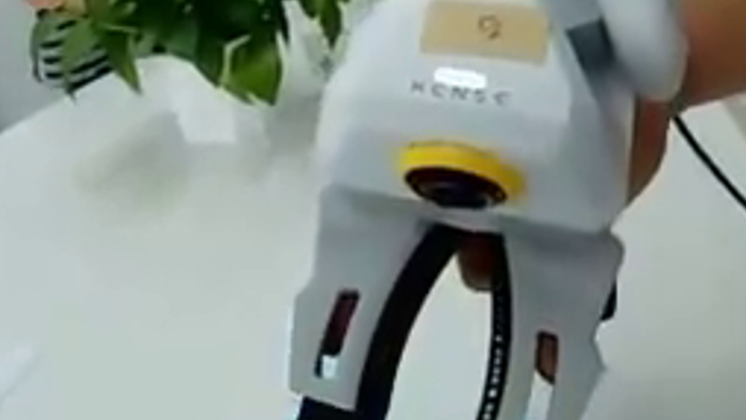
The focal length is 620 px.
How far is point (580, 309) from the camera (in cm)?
16.6
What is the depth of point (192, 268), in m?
0.493
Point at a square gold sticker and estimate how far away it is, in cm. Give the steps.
Pixel: (456, 27)
Edges: (425, 23), (548, 35)
Size in pixels = √((548 - 425)² + (35 - 23)²) = 124 px
True size ≈ 2.5 cm
Depth = focal length × true size / size in pixels = 620 × 2.5 / 124 = 12.5 cm
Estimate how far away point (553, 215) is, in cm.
14.0
